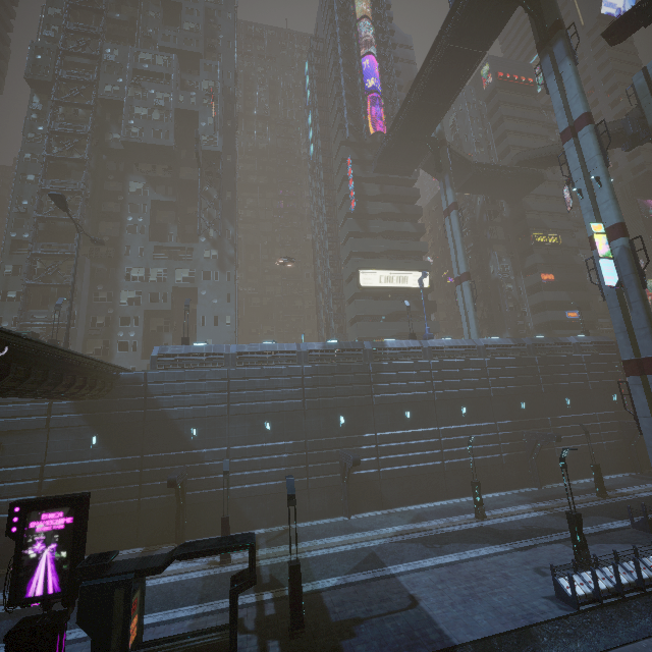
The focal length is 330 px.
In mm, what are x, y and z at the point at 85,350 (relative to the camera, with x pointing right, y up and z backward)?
(-27184, -2816, -36781)

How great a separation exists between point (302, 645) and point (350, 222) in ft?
141

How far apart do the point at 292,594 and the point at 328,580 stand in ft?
15.1

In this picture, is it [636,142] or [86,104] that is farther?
[86,104]

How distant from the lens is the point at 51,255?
1421 inches

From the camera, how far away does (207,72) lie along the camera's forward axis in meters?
45.7

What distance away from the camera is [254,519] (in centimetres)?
2423

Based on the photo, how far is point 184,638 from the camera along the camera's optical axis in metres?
11.8

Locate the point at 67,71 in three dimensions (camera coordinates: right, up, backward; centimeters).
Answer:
(-3293, 3241, -4156)

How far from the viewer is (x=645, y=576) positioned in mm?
14469

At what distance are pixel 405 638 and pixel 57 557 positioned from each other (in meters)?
12.9

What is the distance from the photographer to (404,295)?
46.3 m

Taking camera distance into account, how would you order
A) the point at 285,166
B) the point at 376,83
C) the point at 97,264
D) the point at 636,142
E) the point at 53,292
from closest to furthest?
the point at 636,142
the point at 53,292
the point at 97,264
the point at 376,83
the point at 285,166

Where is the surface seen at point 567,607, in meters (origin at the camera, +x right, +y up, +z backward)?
(9.86, -11.48, -13.29)

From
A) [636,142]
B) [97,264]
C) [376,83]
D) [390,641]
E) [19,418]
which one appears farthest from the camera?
[376,83]

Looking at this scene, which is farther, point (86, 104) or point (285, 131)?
point (285, 131)

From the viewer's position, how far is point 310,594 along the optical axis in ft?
50.6

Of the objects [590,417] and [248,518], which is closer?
[248,518]

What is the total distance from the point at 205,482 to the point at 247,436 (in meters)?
4.20

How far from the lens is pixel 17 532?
1127cm

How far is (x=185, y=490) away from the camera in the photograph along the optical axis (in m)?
23.1

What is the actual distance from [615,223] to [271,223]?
62.5 m

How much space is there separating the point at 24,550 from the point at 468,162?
176 ft
